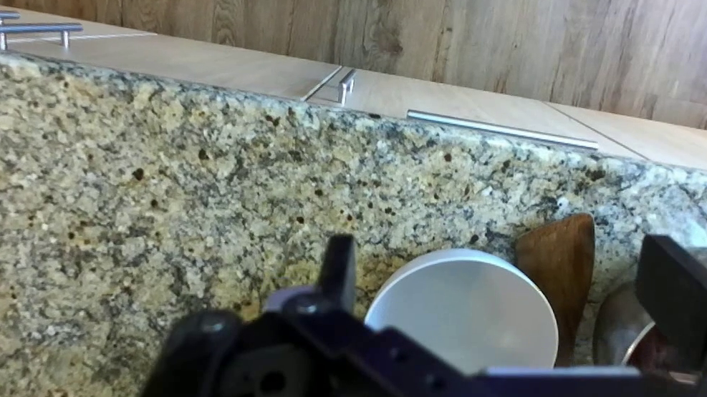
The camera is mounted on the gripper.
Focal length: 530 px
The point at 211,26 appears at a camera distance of 132.9 centimetres.
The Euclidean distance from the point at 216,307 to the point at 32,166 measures 20.4 centimetres.
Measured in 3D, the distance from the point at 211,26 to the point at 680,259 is 134.9 centimetres.
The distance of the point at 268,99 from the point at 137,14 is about 105.3 centimetres.
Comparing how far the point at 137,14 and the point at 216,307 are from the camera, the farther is the point at 137,14.
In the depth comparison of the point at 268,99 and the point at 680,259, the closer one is the point at 680,259.
